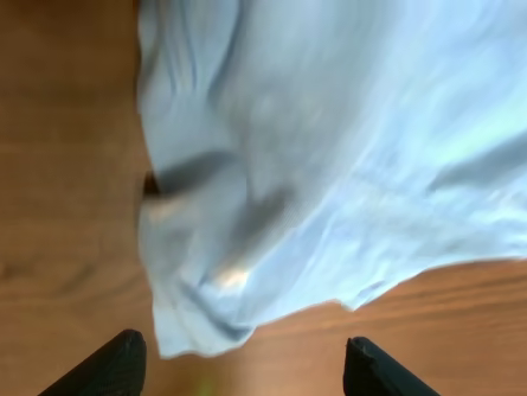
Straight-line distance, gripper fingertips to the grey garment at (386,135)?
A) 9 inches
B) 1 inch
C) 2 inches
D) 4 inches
D)
